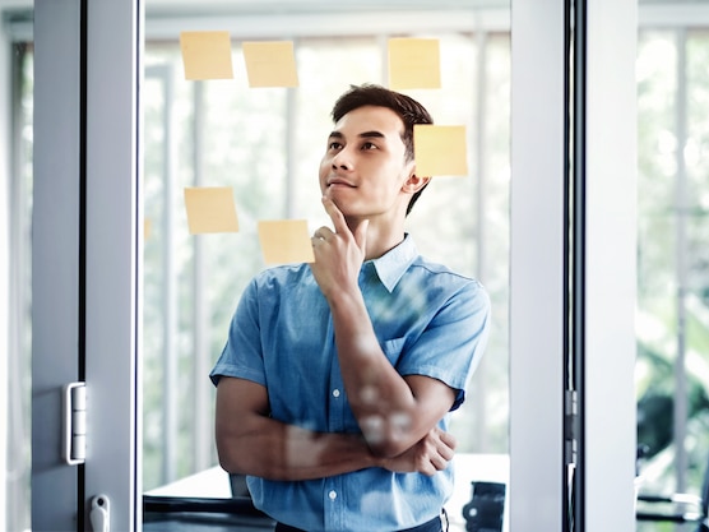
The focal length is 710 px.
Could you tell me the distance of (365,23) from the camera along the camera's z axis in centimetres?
120

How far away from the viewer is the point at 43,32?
130 cm

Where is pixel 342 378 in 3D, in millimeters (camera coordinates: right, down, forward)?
(-20, 185, 1177)

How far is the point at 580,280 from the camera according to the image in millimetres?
1167

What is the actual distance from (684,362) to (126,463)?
7.74ft

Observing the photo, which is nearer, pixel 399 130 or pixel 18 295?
pixel 399 130

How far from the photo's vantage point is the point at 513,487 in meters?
1.17

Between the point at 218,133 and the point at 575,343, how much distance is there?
72 cm

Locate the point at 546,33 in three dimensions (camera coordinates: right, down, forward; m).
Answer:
(0.32, -0.38, 1.17)

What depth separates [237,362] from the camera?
1245 millimetres

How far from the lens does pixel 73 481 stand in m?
1.28

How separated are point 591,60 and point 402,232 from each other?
0.42 meters

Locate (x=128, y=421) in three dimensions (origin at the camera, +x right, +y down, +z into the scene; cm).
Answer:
(-40, 28, 128)

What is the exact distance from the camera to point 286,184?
1.24 m

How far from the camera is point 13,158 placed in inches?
110

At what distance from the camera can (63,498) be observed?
1.28m

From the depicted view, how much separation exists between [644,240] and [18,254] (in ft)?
8.13

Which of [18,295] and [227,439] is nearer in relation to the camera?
[227,439]

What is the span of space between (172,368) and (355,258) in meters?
0.42

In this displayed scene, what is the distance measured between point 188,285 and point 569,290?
0.67m
